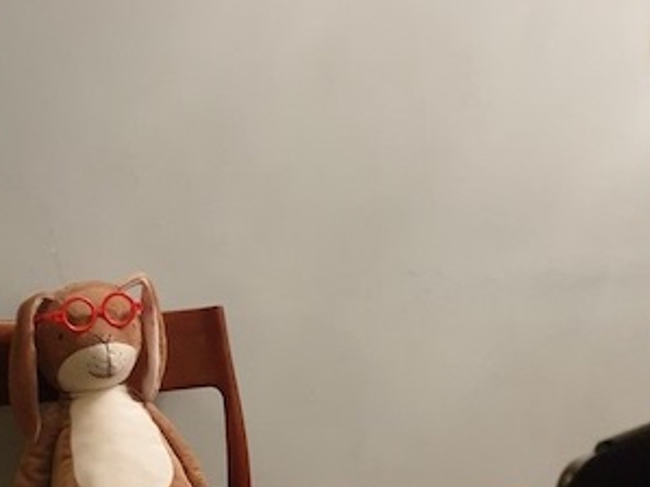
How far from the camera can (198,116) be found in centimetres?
116

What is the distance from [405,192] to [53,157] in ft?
0.91

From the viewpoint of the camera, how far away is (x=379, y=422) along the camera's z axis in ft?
3.71

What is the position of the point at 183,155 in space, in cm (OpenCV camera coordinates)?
(-11, -7, 116)

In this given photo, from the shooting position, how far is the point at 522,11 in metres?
1.04

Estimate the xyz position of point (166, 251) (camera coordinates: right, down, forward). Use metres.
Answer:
(-0.13, 0.01, 1.18)

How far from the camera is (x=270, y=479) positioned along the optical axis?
121cm

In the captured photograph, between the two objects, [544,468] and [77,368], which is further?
[77,368]

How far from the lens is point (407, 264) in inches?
43.1

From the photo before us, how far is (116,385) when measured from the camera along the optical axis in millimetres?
1354

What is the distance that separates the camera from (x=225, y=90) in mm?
1153

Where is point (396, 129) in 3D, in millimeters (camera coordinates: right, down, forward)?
(54, -85, 1101)

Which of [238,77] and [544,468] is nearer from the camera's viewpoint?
[544,468]

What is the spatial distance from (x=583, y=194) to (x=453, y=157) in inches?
4.4

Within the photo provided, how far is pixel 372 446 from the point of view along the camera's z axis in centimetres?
112

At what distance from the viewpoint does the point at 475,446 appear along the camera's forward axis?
994 mm

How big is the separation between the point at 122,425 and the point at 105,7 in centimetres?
40

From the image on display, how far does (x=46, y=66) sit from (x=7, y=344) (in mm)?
251

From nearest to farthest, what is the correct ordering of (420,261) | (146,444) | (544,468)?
1. (544,468)
2. (420,261)
3. (146,444)

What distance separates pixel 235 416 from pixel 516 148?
13.2 inches

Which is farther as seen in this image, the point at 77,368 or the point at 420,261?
the point at 77,368

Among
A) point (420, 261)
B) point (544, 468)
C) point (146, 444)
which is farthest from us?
point (146, 444)

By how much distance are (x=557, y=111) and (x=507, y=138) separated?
0.04 metres
